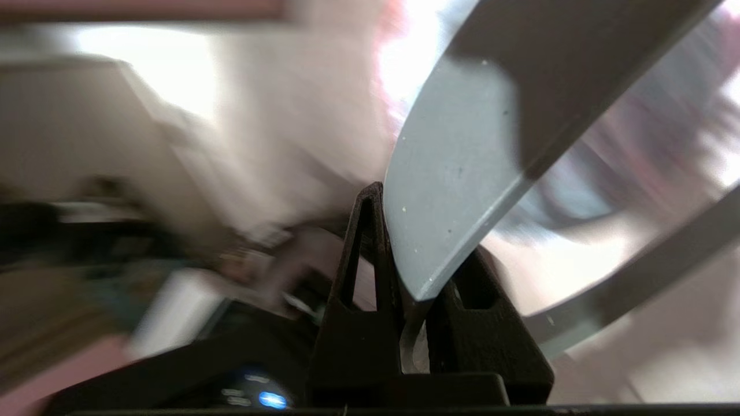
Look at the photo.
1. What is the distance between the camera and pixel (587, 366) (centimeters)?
about 66.6 centimeters
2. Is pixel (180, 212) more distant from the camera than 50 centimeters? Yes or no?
yes
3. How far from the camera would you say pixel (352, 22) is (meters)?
about 0.699 meters
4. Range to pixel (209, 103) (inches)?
about 40.8 inches
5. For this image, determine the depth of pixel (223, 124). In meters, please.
about 1.027 meters
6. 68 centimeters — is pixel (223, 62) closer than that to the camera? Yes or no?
no
